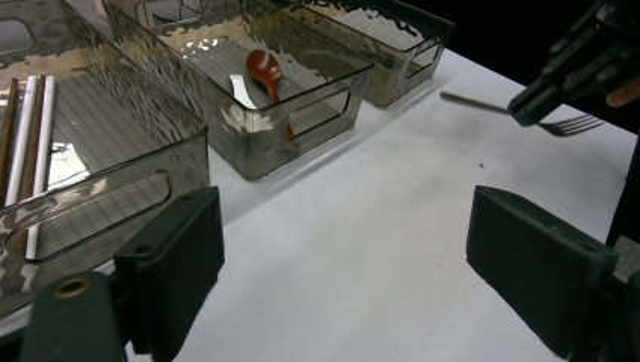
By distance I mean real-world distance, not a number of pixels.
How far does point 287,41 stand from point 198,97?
0.160 metres

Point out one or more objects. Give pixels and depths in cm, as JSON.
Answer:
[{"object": "fork", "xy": [482, 104], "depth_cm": 45.4}]

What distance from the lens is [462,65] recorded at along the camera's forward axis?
541 mm

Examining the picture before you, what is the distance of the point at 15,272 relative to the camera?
17.3cm

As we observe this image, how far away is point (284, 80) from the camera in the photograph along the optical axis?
41.4 centimetres

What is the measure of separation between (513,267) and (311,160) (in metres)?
0.256

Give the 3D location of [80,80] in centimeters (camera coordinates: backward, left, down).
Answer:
(-34.9, 25.7, -10.9)

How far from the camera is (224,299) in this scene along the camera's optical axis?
0.216 meters

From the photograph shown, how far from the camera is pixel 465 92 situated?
0.475 meters

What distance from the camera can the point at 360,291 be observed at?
0.236m

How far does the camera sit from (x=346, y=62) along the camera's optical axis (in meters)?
0.343

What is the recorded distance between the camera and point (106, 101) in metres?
0.332

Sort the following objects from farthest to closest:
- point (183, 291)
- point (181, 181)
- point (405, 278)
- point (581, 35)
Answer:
point (581, 35), point (405, 278), point (181, 181), point (183, 291)

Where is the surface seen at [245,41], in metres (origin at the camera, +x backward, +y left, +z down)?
(-0.457, 0.104, -0.196)

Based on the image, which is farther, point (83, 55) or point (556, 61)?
point (83, 55)

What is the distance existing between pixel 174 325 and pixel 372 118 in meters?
0.351

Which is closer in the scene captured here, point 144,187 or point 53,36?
point 144,187

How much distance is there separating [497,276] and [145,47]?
35.1 cm
